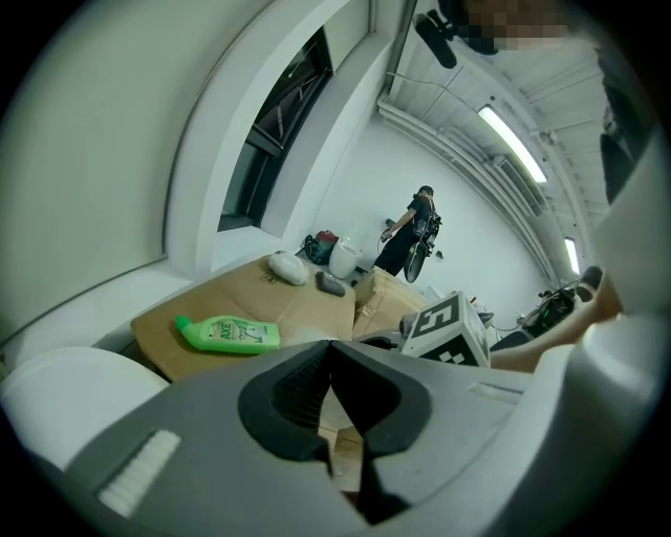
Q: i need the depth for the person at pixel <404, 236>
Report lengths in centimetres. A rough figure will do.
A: 179cm
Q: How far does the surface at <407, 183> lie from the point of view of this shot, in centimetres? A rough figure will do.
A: 229cm
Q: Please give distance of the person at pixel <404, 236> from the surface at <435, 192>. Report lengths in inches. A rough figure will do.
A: 54in
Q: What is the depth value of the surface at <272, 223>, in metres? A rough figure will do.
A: 1.26m
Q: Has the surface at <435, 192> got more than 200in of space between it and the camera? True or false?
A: False
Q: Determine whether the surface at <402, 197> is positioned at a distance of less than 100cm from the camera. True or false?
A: False
